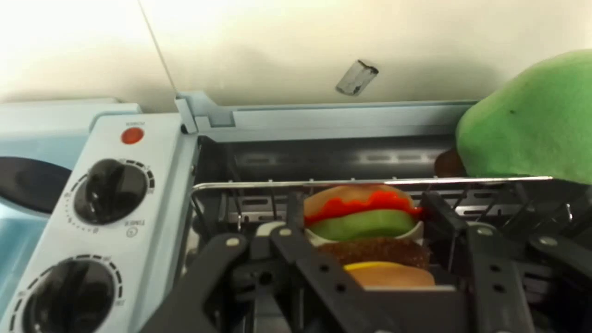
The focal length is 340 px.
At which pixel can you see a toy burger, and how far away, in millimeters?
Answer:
(374, 252), 148mm
